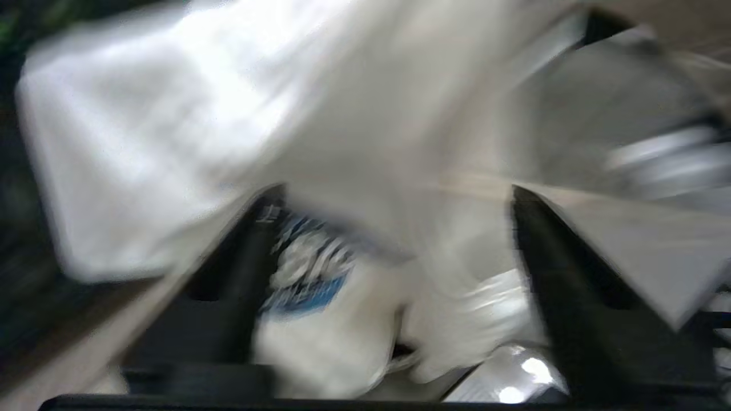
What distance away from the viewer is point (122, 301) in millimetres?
854

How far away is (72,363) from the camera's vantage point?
2.702ft
